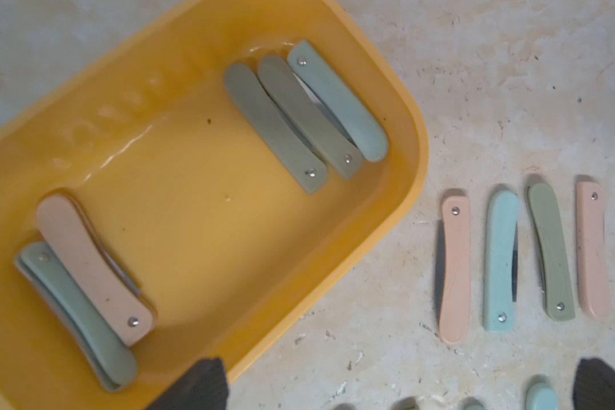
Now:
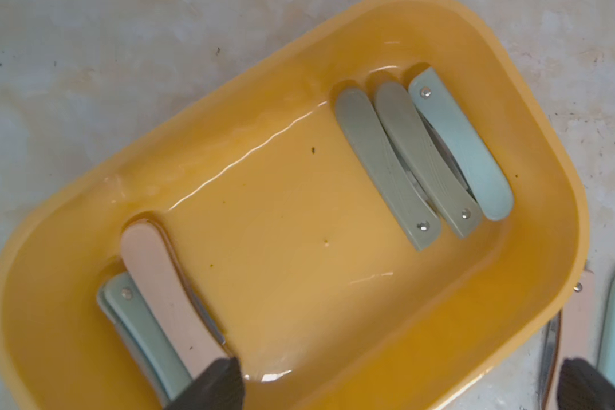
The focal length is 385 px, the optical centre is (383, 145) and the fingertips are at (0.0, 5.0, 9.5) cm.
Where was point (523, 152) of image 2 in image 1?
[385, 99]
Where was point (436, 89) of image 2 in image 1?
[311, 57]
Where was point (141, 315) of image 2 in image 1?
[59, 275]
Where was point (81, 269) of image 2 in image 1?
out of view
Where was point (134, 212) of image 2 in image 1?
[48, 188]
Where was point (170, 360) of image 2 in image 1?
[88, 311]
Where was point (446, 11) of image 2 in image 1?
out of view
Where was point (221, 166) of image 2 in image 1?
[125, 141]
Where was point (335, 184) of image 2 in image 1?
[231, 148]
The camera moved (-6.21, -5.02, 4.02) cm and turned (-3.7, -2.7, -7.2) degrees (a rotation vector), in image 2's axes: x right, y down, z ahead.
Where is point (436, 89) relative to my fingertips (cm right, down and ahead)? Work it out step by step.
In image 1: (311, 57)
Lens distortion: small
Corrected for the turn = (311, 57) rotated by (3.7, 2.7, 7.2) degrees = (342, 24)
Shift in x = 342 - 436 = -94 px
Pixels from centre = 342 - 383 = -41 px
Depth = (focal length · move right - pixels from centre · move ahead) / shift = (385 · (-6.21) - (-41) · 4.02) / (-94) = (-2390.85 - (-164.82)) / (-94) = -2226.03 / (-94) = 23.7 cm
Right of the camera ≈ 3.2 cm
Down from the camera ≈ -3.2 cm
Offset = (right, down, depth) - fingertips = (3.2, -3.2, 23.7) - (0.0, 5.0, 9.5) = (3.2, -8.2, 14.2) cm
Between the fingers? no
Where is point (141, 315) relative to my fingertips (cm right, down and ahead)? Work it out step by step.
In image 1: (59, 275)
Lens distortion: small
Corrected for the turn = (59, 275) rotated by (3.7, 2.7, 7.2) degrees = (82, 206)
Shift in y = 206 - 315 = -109 px
Pixels from centre = 206 - 145 = 61 px
Depth = (focal length · move down - pixels from centre · move ahead) / shift = (385 · (-5.02) - 61 · 4.02) / (-109) = (-1932.7 - 245.22) / (-109) = -2177.92 / (-109) = 20.0 cm
Right of the camera ≈ -12.6 cm
Down from the camera ≈ 8.2 cm
Offset = (right, down, depth) - fingertips = (-12.6, 8.2, 20.0) - (0.0, 5.0, 9.5) = (-12.6, 3.2, 10.5) cm
Between the fingers? no
